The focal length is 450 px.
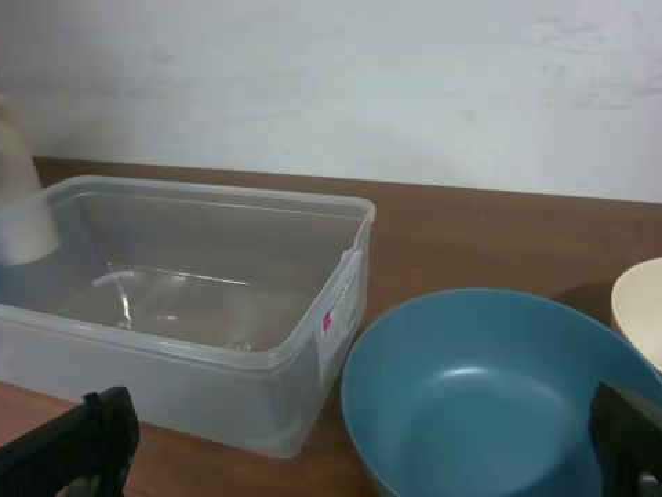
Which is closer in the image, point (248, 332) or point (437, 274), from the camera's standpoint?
point (248, 332)

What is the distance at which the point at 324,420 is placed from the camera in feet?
0.986

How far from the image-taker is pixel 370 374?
0.270m

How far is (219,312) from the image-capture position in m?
0.408

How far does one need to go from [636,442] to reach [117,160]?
2.836ft

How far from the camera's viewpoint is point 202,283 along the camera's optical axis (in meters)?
0.450

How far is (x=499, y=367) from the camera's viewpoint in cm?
30.5

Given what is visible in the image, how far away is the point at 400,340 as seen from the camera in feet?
0.951

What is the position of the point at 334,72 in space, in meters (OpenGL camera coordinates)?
(0.005, 0.233, -0.590)

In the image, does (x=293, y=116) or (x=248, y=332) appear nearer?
(x=248, y=332)

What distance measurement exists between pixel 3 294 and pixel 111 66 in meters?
0.454

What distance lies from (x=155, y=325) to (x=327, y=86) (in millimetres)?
381

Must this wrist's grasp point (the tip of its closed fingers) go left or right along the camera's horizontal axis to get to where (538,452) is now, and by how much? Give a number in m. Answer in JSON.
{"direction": "right", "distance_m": 0.120}

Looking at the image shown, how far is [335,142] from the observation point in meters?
0.641

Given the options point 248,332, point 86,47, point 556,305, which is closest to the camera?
point 556,305

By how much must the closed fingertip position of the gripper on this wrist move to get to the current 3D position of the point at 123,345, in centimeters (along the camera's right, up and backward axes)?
(-11.6, -1.8, -15.2)

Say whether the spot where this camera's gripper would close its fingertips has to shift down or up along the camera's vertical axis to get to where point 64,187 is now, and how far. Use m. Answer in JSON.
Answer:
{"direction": "up", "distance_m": 0.093}

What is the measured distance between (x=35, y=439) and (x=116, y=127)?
31.33 inches

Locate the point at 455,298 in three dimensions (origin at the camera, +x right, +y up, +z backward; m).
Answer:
(0.085, -0.034, -0.301)

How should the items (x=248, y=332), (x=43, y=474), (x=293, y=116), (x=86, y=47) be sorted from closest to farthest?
(x=43, y=474), (x=248, y=332), (x=293, y=116), (x=86, y=47)

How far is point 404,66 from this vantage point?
555 millimetres

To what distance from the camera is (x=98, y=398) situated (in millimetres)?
86

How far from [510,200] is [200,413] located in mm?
456

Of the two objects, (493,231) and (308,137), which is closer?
(493,231)

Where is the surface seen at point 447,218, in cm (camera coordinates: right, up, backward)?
(14.2, 3.6, -53.7)

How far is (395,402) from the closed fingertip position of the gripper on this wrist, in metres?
0.204

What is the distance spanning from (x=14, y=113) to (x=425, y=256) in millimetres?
450
